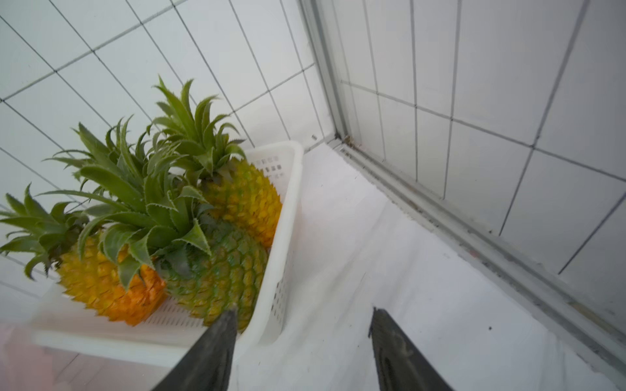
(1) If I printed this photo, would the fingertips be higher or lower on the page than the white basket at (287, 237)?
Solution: lower
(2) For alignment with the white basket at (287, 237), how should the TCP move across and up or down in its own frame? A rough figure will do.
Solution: 2 cm to the left, 5 cm down
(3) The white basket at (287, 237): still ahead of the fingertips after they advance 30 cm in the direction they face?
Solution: nope
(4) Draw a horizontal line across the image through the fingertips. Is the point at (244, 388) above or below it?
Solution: below
